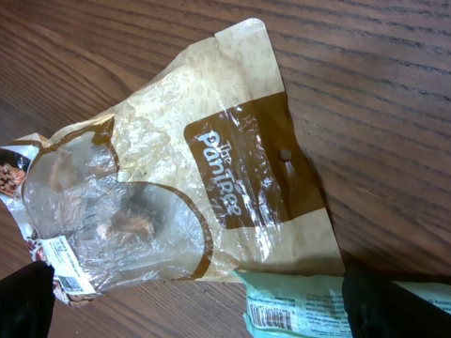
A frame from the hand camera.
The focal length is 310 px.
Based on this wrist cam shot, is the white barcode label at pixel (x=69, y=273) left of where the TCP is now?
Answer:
yes
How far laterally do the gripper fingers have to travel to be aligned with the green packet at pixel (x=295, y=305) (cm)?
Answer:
That's 4.8 cm right.
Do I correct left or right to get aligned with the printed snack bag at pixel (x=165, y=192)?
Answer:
Pretty sure it's left.
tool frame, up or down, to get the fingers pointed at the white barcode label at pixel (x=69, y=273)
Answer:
It's down in the gripper's frame.
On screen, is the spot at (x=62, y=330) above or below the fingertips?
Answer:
The spot at (x=62, y=330) appears below the fingertips in the camera image.
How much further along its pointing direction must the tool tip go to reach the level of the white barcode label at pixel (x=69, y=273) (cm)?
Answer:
I'd say 9.4 cm.
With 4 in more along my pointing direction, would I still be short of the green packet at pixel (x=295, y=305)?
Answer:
no
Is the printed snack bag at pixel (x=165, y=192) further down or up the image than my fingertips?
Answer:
In the image, the printed snack bag at pixel (x=165, y=192) appears further up.
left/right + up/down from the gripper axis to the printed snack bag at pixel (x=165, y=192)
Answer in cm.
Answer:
Go 2.6 cm left and 2.3 cm down.
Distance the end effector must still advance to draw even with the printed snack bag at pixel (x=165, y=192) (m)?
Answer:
That'd be 0.098 m.
